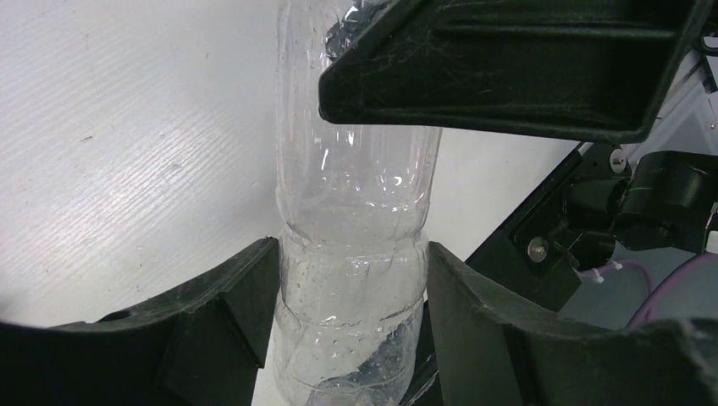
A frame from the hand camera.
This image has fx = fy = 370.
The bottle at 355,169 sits 0.04 m from the gripper's fingertips.
